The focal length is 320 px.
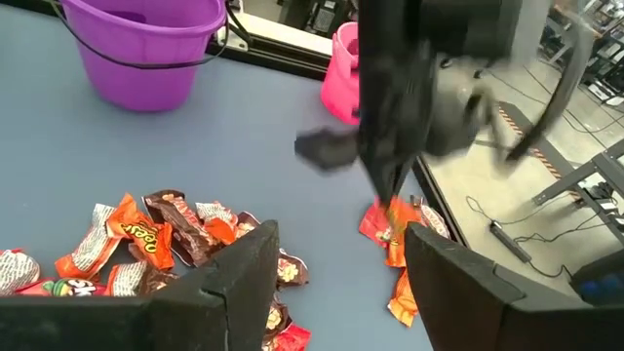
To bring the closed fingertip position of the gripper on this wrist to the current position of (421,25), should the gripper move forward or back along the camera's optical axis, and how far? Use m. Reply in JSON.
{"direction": "forward", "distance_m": 0.105}

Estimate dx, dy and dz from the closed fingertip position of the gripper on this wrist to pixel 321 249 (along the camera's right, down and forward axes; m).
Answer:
(-0.003, 0.065, 0.259)

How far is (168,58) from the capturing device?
1.055 feet

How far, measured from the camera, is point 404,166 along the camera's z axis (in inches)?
12.25

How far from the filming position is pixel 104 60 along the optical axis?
31.7 centimetres

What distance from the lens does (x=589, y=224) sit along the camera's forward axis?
2.48 meters

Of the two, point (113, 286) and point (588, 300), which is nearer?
point (113, 286)

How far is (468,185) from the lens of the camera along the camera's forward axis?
2.15 metres

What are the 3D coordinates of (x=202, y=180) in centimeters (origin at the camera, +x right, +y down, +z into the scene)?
(-12.8, 0.3, 36.1)

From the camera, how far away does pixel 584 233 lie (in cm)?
236.9

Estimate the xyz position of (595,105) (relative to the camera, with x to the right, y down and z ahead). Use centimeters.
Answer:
(434.7, -111.7, 482.8)

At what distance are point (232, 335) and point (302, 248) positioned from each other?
11.90 inches

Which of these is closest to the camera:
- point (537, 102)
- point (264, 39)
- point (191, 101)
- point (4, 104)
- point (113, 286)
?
point (113, 286)

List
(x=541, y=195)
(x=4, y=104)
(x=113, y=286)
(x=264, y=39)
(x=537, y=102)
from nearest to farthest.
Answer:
(x=113, y=286)
(x=4, y=104)
(x=264, y=39)
(x=541, y=195)
(x=537, y=102)

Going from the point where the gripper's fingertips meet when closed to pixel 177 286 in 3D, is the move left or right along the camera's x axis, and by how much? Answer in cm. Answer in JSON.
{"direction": "left", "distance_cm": 3.7}

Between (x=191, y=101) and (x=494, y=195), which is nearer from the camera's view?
(x=191, y=101)

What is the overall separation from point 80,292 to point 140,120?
0.719 feet

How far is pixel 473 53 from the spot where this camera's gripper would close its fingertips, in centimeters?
15.4

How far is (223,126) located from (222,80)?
0.10 meters

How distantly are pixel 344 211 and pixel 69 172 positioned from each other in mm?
307

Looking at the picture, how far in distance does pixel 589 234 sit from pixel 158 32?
3.12 m

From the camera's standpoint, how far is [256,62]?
21.45 inches

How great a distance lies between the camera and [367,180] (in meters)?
0.48

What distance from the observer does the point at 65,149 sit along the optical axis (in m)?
0.32

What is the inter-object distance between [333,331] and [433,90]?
0.798 feet

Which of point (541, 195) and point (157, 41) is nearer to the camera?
point (157, 41)

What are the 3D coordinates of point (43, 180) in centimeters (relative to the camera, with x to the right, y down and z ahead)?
(-25.4, 0.3, 29.2)
